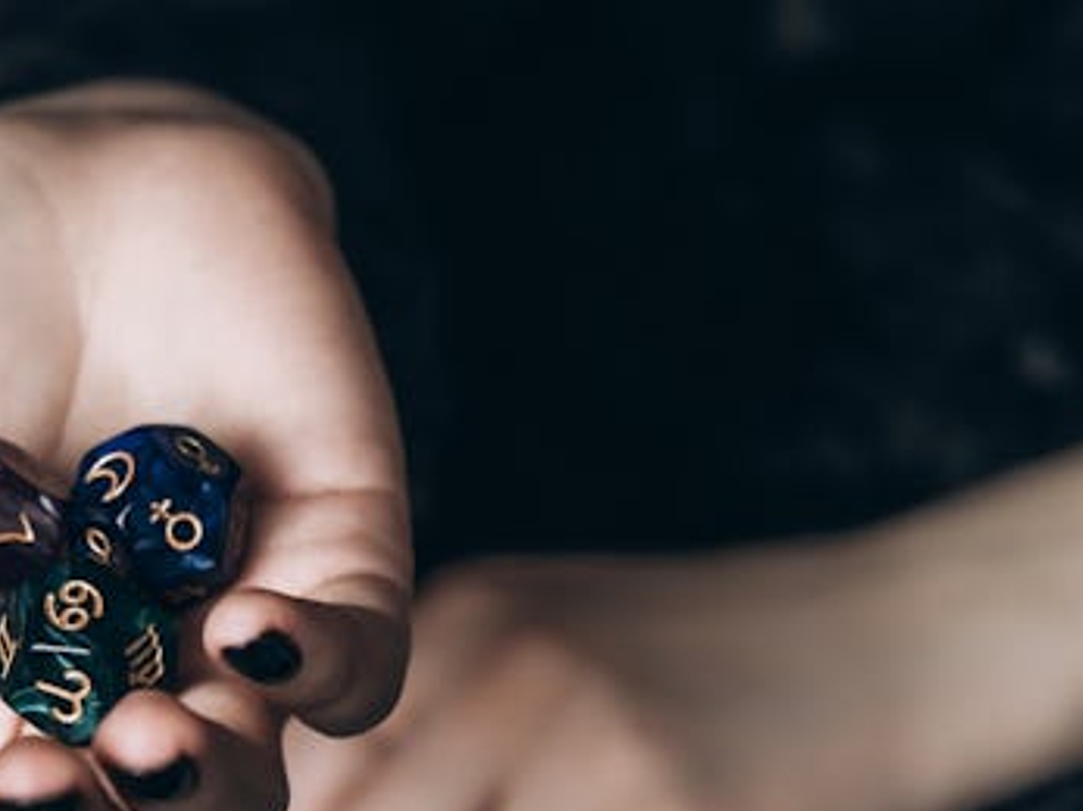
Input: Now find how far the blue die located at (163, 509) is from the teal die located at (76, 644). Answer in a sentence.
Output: A straight line from the teal die located at (76, 644) to the blue die located at (163, 509) would be 16 mm long.
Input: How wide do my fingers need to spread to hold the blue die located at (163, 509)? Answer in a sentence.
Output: The blue die located at (163, 509) is roughly 19 mm across.
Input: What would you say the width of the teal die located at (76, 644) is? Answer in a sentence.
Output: Side to side, the width of the teal die located at (76, 644) is about 17 mm.
